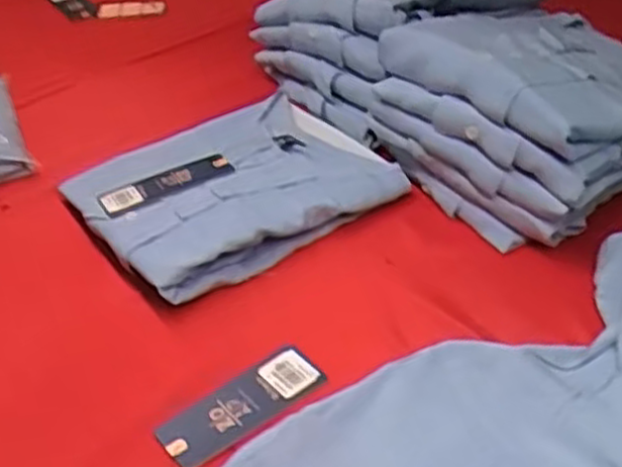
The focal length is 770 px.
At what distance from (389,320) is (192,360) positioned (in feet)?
0.527

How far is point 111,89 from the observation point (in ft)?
2.892

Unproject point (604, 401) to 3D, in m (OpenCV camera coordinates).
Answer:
(0.192, 0.110, 0.502)

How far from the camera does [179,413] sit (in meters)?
0.522

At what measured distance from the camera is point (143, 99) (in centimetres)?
90.9

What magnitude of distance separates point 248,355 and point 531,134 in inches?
10.44

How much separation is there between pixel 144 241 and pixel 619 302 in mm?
366

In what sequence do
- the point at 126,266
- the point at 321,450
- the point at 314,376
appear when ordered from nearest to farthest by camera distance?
the point at 321,450 < the point at 314,376 < the point at 126,266

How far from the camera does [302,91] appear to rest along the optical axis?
815mm

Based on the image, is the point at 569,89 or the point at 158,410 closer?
the point at 158,410

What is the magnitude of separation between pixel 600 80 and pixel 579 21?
199 millimetres

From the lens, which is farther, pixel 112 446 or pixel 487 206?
pixel 487 206

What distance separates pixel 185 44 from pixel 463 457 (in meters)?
0.645

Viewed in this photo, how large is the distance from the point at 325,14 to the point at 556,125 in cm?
30.1

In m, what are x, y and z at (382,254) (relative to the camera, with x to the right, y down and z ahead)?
(0.059, 0.017, 0.641)

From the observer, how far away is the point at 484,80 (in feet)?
1.975

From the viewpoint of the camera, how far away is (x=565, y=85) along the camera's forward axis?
602 mm

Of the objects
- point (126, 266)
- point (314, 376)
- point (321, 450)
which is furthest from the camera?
point (126, 266)

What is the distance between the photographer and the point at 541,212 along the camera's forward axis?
60.1 centimetres

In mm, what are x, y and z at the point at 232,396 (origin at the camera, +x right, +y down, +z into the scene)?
(-55, 114, 534)

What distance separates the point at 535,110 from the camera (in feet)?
1.869

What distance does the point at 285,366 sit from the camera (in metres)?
0.550

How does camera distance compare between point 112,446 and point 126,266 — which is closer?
point 112,446
